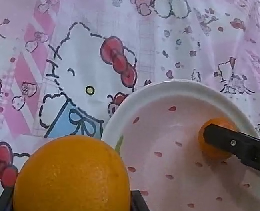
Assess if point x=95, y=114 is at a larger distance from the camera than point x=18, y=180. True or false? Answer: True
Distance of point x=6, y=101 from camera < 87mm? True or false? Answer: False
What's the distance to the white plate at x=166, y=94 from the camera position? No need to be exact. Answer: Roughly 249mm from the viewpoint.
